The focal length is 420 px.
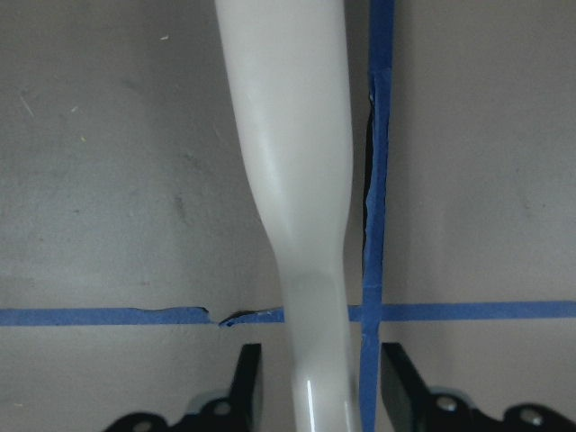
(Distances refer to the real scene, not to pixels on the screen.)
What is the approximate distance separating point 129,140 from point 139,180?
19 mm

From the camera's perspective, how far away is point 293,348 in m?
0.15

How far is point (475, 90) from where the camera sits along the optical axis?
18.1 centimetres

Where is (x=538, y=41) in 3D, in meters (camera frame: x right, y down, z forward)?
(0.105, -0.074, 0.175)

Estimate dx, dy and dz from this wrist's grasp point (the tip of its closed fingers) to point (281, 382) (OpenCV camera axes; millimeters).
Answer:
(-17, 33, 69)

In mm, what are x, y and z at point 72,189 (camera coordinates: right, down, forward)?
(-103, -13, 197)

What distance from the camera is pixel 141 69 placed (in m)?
0.18

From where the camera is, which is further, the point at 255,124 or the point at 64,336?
the point at 64,336

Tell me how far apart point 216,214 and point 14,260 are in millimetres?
106

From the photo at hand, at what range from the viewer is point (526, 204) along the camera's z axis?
19.7cm

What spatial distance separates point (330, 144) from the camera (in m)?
0.14

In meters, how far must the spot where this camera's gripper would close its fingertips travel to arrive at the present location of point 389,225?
0.08

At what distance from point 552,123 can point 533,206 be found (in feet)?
0.13

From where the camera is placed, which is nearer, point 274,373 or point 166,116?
point 166,116

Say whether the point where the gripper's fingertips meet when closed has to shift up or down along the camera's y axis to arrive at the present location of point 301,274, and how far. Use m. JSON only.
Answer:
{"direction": "up", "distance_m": 0.038}

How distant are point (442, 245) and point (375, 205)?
39 millimetres

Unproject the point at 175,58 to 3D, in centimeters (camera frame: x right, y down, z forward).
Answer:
(-4.9, -6.8, 17.9)

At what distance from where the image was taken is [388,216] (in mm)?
199

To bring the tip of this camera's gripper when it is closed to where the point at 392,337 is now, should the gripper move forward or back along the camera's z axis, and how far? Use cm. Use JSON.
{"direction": "forward", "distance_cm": 5.9}

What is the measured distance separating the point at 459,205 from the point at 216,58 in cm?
12.9

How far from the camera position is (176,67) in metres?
0.18

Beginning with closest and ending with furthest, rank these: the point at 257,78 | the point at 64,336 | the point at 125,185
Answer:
the point at 257,78 → the point at 125,185 → the point at 64,336

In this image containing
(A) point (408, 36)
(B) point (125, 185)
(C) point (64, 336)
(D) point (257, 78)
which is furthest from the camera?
(C) point (64, 336)

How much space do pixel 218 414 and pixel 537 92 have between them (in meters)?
0.18

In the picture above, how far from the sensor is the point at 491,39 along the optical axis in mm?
174

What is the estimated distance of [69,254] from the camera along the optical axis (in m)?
0.21

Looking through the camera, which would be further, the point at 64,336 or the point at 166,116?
the point at 64,336
